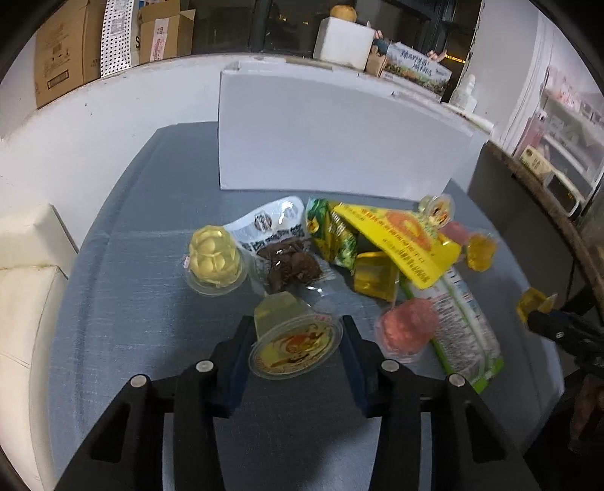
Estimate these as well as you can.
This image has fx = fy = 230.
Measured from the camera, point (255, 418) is 0.104 m away.
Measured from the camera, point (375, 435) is 0.105 m away.
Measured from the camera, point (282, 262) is 0.155 m away.
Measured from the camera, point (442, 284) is 0.167 m away.
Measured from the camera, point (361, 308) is 0.160 m away.
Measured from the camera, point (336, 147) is 0.199 m away.
